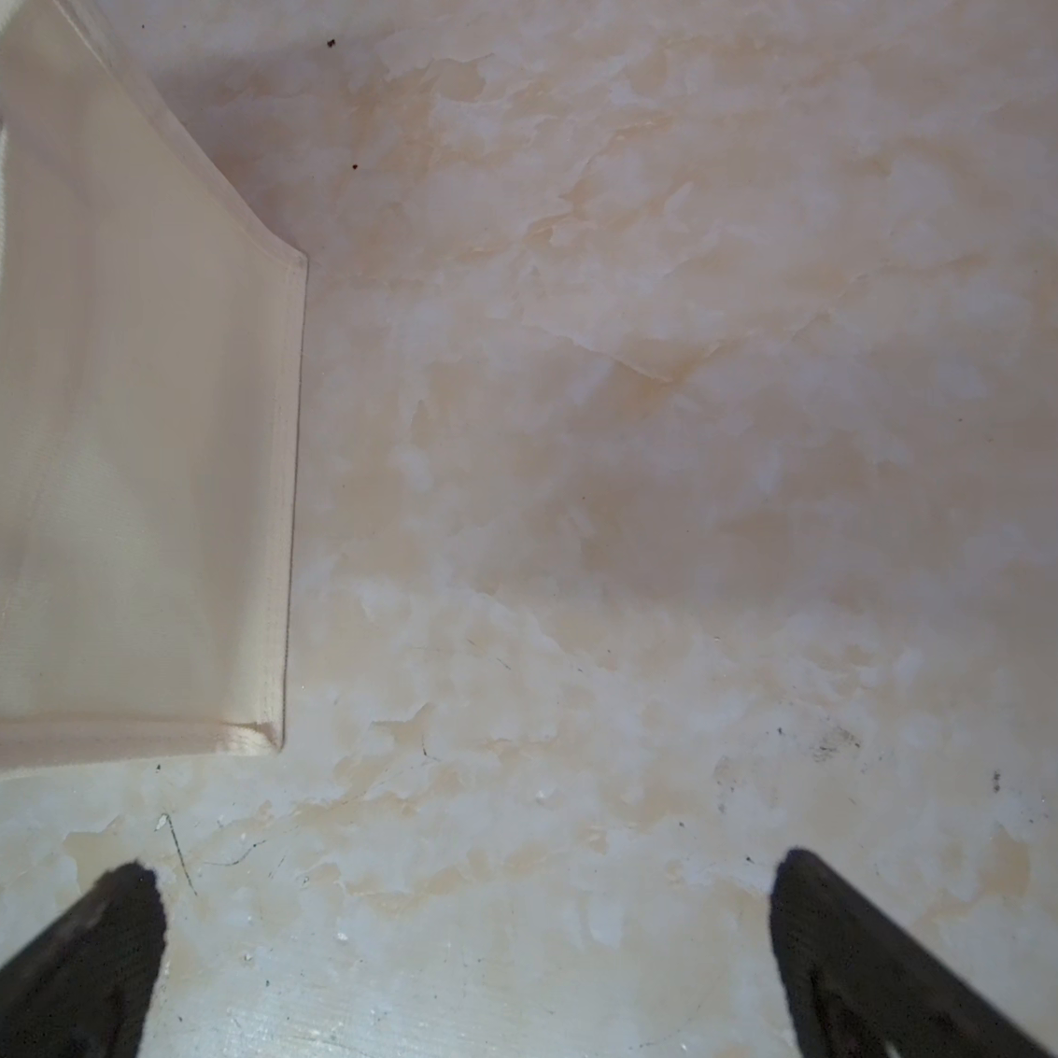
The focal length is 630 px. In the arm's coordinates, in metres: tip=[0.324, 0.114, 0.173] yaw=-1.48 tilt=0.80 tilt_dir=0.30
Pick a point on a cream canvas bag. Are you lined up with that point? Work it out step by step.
Cream canvas bag: at (116, 435)
Where the gripper would land if it went straight down: (559, 818)
Gap right in the picture ≈ -0.134 m
Gap up in the picture ≈ 0.116 m
Picture right, in the arm's axes = (cos(yaw), sin(yaw)) = (cos(-1.48), sin(-1.48)) = (0.091, -0.996)
Picture up, in the arm's axes = (-sin(yaw), cos(yaw)) = (0.996, 0.091)
Move = gap right × picture right + gap up × picture up = -0.134 × (0.091, -0.996) + 0.116 × (0.996, 0.091) = (0.103, 0.144) m
Goal = tip + move = (0.324, 0.114) + (0.103, 0.144) = (0.427, 0.258) m
Length of the move = √(0.103² + 0.144²) = 0.177 m
Lined up (within 0.02 m)? 0.177 ≥ 0.02, so no
